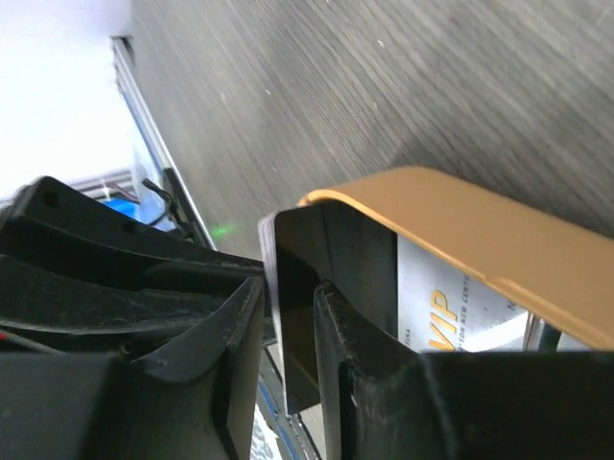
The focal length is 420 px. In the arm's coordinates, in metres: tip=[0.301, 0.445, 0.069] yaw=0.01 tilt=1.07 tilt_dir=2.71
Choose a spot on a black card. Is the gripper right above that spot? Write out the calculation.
Black card: pixel (292, 259)
Where the gripper would land: (396, 246)
Error right in the image ≈ 0.006 m (measured in the arm's xy plane; from this camera angle, the point appears left of the landing spot)
Error up in the image ≈ 0.015 m (measured in the arm's xy plane; from this camera angle, the point appears below the landing spot)
Image right, in the arm's axes = (cos(yaw), sin(yaw)) = (cos(0.01), sin(0.01)) = (1.000, 0.010)
Image up, in the arm's axes = (-sin(yaw), cos(yaw)) = (-0.010, 1.000)
Move = error right * image right + error up * image up = 0.006 * (1.000, 0.010) + 0.015 * (-0.010, 1.000) = (0.006, 0.015) m
Target = tip + move = (0.301, 0.445) + (0.006, 0.015) = (0.307, 0.460) m
Distance to move = sqrt(0.006^2 + 0.015^2) = 0.016 m
Lined up (within 0.02 m)? 0.016 < 0.02, so yes
